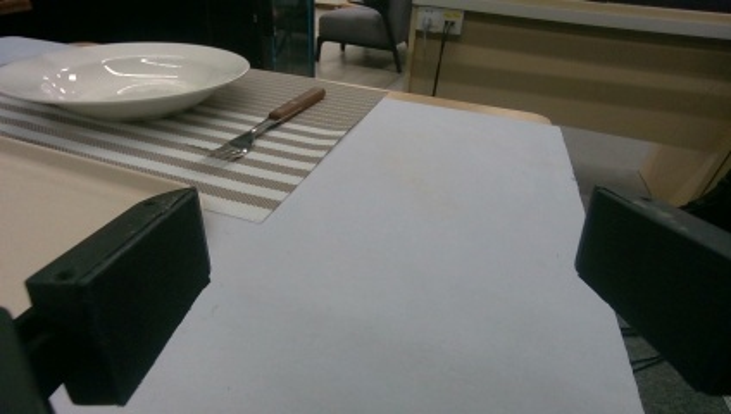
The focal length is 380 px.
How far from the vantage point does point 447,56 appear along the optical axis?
144.9cm

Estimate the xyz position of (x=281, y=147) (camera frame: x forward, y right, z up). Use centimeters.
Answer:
(31.6, -7.0, 5.0)

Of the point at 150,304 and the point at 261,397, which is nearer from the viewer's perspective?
the point at 150,304

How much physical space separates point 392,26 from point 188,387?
11.087 feet

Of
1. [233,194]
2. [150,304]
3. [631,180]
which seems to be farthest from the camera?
[631,180]

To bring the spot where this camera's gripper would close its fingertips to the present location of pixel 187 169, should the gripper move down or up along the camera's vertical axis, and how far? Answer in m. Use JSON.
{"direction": "up", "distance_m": 0.034}

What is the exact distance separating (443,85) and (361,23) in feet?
6.115

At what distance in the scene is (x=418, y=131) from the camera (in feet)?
1.187

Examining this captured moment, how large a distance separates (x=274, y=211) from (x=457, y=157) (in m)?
0.165

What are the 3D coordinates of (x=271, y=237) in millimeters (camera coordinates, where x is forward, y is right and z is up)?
(216, -54, -18)

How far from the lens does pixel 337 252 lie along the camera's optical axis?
0.207 m

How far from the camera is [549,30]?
4.317 feet

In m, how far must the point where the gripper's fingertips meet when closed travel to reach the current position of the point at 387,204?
0.139

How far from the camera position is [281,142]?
32.5cm

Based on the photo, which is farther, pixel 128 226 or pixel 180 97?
pixel 180 97

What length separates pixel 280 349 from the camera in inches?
6.05

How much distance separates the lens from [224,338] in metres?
0.157

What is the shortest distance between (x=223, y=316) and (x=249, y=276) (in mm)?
26

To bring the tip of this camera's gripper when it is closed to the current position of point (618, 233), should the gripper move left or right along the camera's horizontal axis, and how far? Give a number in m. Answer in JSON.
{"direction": "right", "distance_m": 0.044}

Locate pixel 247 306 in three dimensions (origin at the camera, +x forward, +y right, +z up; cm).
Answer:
(17.3, -5.4, -4.6)

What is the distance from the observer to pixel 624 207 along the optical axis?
0.077 m

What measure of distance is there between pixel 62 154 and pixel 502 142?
13.91 inches

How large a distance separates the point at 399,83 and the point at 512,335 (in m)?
3.043

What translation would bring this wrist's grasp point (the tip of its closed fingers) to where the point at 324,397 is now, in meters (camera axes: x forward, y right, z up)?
(0.025, -0.024, -0.064)

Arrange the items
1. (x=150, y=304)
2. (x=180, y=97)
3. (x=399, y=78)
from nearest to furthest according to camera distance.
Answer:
(x=150, y=304)
(x=180, y=97)
(x=399, y=78)

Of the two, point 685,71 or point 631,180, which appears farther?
point 631,180

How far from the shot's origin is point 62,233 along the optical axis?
0.662ft
